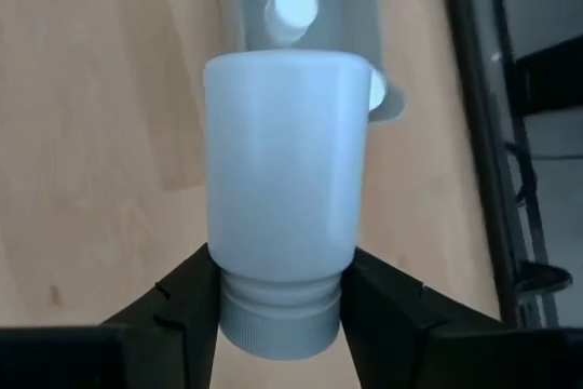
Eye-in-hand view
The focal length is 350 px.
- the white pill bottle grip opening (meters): 0.036
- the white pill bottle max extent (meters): 0.071
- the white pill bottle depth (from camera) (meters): 0.071
